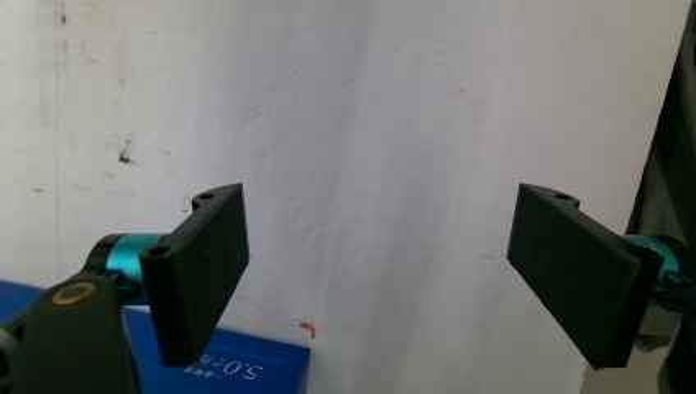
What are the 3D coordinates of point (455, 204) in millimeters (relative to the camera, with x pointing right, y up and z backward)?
(53, -4, -177)

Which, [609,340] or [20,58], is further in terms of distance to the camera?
[20,58]

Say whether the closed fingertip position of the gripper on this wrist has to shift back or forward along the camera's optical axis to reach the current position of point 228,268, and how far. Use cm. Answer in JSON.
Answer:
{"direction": "back", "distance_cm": 2.4}

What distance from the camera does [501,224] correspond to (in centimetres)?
17.6

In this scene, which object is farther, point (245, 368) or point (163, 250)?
point (245, 368)

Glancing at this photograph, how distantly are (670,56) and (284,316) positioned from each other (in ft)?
0.730

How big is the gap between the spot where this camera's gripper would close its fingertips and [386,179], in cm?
6.8

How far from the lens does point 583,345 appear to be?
7.3 cm

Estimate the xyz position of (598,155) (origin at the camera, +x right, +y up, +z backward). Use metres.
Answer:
(0.118, 0.020, -0.167)

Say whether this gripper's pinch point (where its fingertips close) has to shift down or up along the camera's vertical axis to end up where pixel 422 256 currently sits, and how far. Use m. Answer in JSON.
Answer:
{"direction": "down", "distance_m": 0.023}

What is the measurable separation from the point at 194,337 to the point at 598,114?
186 millimetres

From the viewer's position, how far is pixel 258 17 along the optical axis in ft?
0.567

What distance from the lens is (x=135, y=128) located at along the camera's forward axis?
188 mm

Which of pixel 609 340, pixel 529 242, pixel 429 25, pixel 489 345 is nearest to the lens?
pixel 609 340

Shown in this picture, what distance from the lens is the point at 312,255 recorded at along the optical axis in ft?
0.620

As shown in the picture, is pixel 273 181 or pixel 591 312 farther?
pixel 273 181

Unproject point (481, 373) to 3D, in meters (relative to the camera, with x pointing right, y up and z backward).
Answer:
(0.071, -0.094, -0.190)

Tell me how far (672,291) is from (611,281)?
1.0cm

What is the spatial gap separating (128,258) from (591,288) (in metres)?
0.095

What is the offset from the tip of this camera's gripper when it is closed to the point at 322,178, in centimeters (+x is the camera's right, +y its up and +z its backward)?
(-2.3, 1.7, -6.8)

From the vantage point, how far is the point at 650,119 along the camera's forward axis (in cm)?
16.2

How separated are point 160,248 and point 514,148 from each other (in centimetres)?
15.8

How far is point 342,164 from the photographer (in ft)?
0.590

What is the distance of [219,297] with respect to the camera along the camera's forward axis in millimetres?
83

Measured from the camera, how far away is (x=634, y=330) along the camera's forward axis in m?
0.066

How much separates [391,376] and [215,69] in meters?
0.187

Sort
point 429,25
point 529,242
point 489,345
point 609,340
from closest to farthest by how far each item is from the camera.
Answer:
point 609,340 < point 529,242 < point 429,25 < point 489,345
